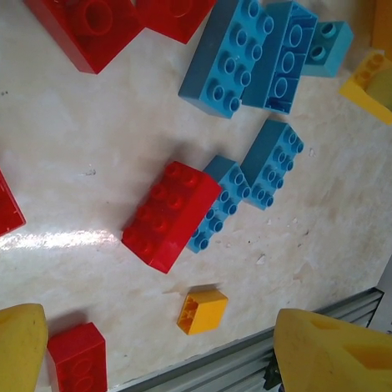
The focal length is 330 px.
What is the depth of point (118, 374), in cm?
26.0
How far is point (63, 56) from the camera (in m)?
0.151
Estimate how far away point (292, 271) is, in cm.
38.4
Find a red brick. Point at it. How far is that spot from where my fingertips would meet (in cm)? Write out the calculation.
Where the fingertips would meet: pixel (161, 322), depth: about 9.4 cm
Red brick: pixel (172, 215), depth: about 19.5 cm
Forward = object depth - fingertip depth = 19.5 - 9.4 = 10.1 cm
Right of the fingertips: about 0.7 cm
Down from the fingertips: about -2.7 cm
Total distance = sqrt(forward^2 + right^2 + down^2) = sqrt(10.1^2 + 0.7^2 + (-2.7)^2) = 10.5 cm
